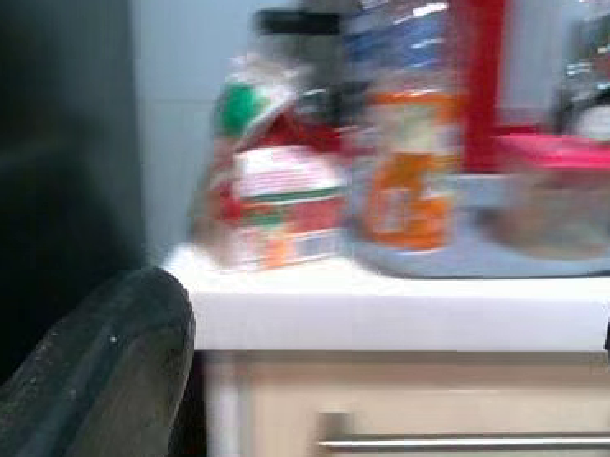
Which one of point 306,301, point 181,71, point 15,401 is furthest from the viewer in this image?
point 181,71

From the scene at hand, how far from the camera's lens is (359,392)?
405 mm

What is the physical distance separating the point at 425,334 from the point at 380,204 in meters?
0.089

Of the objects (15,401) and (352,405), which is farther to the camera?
(352,405)

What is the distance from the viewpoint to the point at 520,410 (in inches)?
15.88

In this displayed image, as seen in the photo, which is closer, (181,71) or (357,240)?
(357,240)

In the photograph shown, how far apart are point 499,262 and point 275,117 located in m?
0.167

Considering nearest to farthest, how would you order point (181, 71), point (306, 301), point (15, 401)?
point (15, 401), point (306, 301), point (181, 71)

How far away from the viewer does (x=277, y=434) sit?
0.418 metres

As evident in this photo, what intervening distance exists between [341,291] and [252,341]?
0.193 ft

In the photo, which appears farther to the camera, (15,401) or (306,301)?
(306,301)

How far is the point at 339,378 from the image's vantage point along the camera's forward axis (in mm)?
403

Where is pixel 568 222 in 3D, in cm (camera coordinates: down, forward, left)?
(-0.3, 41.7, -16.9)

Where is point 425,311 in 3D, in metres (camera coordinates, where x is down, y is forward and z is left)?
(0.048, 0.380, -0.069)

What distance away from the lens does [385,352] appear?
0.395m

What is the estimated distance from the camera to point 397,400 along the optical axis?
0.406m

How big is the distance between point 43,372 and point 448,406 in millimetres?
368

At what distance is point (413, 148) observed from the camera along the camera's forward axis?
417 millimetres

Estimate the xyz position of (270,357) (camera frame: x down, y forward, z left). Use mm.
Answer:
(77, 400, 20)

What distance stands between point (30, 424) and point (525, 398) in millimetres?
384

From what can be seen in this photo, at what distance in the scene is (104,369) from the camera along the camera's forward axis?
70mm

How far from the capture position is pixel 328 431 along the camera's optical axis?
0.414 metres

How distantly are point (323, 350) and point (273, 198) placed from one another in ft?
0.312
